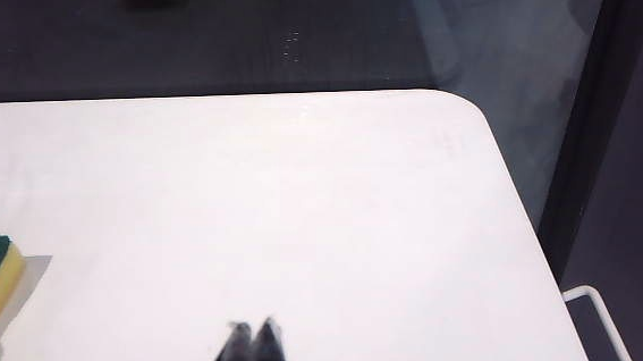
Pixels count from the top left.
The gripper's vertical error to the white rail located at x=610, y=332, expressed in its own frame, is 17.6 centimetres down.
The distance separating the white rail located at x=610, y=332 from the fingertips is 28.7 centimetres.
